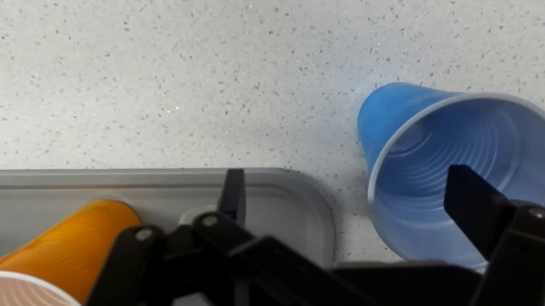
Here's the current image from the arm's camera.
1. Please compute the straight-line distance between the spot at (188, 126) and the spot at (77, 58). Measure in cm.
Roughly 9 cm
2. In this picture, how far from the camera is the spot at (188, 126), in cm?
Roughly 29 cm
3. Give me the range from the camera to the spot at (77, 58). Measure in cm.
Roughly 27 cm
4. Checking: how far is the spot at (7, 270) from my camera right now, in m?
Roughly 0.19 m
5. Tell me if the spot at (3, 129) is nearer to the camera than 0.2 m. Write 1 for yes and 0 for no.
0
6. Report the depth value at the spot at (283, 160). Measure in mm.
Roughly 295 mm
